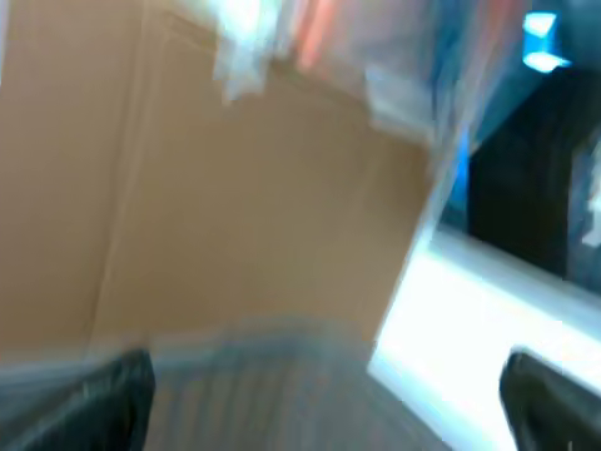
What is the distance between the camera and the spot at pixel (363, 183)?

~69.5 cm

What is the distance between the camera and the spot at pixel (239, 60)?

~48.9 cm

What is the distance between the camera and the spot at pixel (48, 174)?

~41.5 cm

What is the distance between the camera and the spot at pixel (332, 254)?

~71.7 cm

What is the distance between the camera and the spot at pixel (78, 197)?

~43.9 cm

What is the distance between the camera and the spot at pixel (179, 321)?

~57.8 cm

